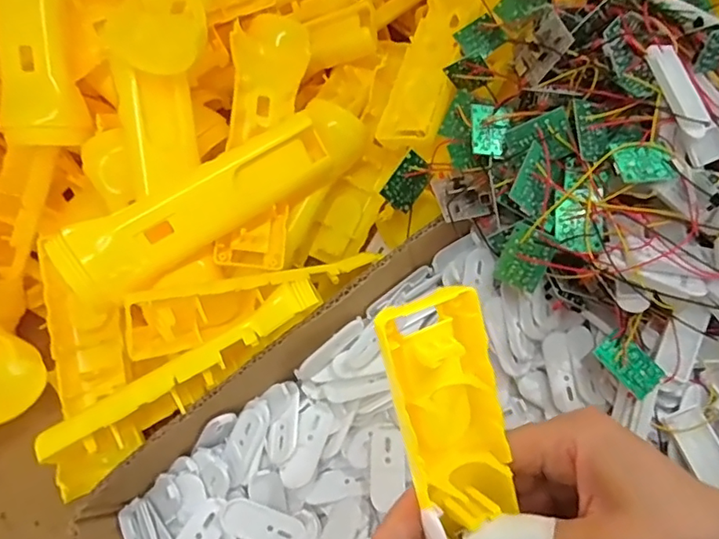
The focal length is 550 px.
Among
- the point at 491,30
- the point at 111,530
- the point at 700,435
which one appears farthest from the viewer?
the point at 491,30

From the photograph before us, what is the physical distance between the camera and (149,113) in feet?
1.103

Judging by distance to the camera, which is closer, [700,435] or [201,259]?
[700,435]

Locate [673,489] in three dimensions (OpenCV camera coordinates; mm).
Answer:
(120, 84, 201)

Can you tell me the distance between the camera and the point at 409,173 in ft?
1.145

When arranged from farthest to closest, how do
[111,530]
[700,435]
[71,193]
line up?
[71,193] → [111,530] → [700,435]

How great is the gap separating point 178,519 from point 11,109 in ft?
0.871

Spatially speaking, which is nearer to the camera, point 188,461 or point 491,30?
point 188,461

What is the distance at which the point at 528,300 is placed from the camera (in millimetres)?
330

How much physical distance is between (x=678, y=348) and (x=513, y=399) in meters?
0.098

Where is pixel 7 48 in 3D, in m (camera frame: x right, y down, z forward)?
(-0.212, -0.134, 0.351)

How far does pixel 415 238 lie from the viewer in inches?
12.57

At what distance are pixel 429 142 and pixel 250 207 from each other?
0.400 ft

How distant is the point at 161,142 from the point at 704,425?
0.349 meters

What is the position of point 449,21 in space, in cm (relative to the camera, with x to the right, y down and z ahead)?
(6.6, -18.0, 39.5)

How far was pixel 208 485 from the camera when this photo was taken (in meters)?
0.326

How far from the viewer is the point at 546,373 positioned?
325 mm

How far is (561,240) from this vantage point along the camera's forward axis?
0.996ft

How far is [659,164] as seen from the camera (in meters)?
0.292

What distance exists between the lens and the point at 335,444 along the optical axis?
0.330 metres

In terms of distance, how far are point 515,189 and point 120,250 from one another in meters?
0.218

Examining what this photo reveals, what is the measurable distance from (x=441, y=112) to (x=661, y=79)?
0.130m

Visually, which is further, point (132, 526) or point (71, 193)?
point (71, 193)
